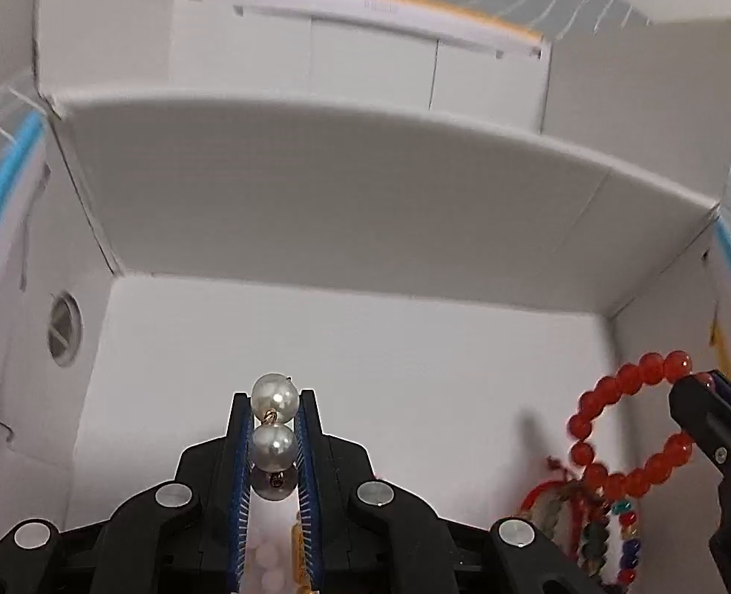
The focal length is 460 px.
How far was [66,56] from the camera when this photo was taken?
0.451ft

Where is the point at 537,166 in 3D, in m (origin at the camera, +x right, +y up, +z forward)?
(0.075, 0.054, 0.180)

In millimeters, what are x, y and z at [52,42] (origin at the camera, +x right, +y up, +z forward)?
(-115, 101, 125)

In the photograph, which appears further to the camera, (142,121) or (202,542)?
(142,121)

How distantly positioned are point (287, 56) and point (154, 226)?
220 mm

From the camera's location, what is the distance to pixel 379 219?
0.21 metres

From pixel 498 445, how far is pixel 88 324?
221 mm

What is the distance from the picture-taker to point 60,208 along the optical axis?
153mm

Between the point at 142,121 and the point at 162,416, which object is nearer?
the point at 142,121

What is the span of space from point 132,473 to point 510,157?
0.22 metres

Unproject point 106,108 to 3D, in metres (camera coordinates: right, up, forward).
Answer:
(-0.092, 0.071, 0.137)

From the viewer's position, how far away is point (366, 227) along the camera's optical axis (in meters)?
0.21

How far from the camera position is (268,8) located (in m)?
0.32

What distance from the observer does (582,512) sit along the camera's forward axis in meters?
0.21

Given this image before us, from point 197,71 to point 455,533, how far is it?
37.3 centimetres

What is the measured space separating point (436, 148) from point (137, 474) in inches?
7.61

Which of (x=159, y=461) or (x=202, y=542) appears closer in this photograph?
(x=202, y=542)

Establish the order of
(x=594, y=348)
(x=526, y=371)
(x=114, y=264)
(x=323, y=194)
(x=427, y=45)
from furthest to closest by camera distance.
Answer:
(x=427, y=45), (x=594, y=348), (x=526, y=371), (x=114, y=264), (x=323, y=194)

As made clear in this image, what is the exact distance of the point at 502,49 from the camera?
1.199 feet

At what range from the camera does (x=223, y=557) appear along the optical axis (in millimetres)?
60

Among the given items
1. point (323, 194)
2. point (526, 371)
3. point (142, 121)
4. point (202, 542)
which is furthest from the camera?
point (526, 371)

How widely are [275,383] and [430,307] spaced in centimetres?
16.7

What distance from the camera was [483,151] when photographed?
6.84 inches
